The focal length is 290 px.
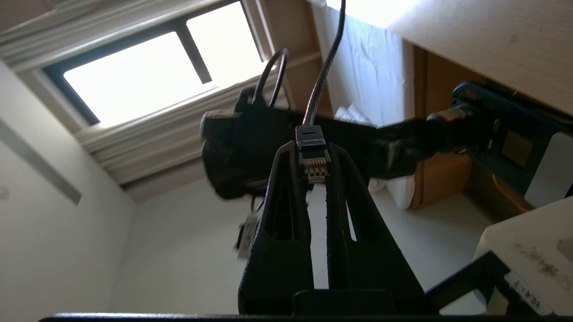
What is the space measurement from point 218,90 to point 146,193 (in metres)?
1.320

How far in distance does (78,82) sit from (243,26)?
4.816ft

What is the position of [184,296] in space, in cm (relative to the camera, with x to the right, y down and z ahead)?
(-71.7, 92.8, 197.3)

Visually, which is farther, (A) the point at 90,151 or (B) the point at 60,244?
(A) the point at 90,151

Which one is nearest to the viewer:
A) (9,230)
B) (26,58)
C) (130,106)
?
(9,230)

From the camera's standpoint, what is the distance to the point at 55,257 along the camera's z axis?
1.806 meters

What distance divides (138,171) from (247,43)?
61.75 inches

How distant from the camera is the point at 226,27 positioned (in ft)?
7.930

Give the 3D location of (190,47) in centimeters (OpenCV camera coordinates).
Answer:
(-82.3, -97.4, 242.8)

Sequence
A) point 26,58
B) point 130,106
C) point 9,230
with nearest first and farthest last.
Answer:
point 9,230 < point 26,58 < point 130,106

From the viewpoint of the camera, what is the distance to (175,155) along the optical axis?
274.1cm

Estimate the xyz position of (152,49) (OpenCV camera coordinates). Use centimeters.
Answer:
(-112.7, -93.9, 238.3)

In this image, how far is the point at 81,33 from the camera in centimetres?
205.2

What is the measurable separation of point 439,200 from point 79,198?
2632mm

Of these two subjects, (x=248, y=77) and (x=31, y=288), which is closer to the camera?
(x=31, y=288)

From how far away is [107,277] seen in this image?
7.112ft

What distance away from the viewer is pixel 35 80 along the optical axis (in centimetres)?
221.0

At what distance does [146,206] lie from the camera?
2.854 metres

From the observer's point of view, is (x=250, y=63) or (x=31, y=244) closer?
(x=31, y=244)

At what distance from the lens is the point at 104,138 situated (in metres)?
2.478

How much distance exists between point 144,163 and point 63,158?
2.116 ft

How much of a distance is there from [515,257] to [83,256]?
250.5 centimetres

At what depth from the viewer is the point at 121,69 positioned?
2.426 metres
